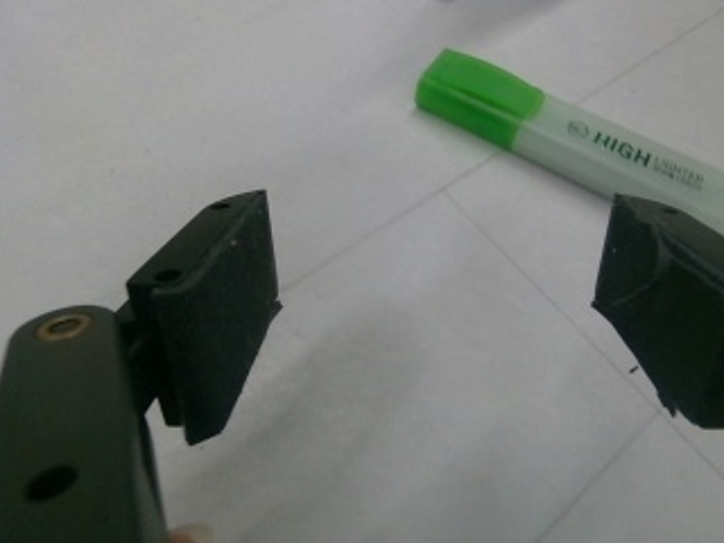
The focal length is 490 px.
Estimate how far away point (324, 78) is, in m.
0.183
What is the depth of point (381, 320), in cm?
14.2
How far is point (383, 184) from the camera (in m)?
0.163
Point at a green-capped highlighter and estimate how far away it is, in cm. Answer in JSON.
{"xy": [589, 150], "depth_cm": 15.9}
